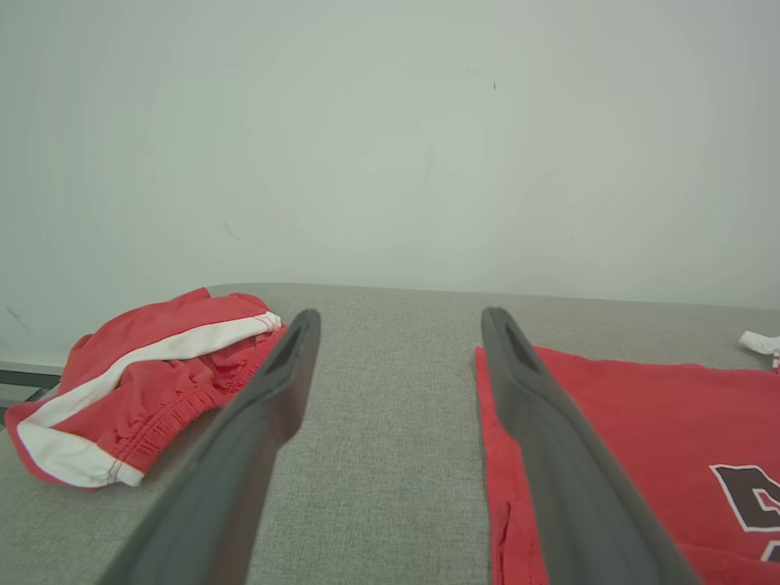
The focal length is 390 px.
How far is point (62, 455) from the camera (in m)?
0.221
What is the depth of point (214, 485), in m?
0.061
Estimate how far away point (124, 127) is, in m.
0.573
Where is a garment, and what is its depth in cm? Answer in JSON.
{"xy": [173, 356], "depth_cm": 29.2}
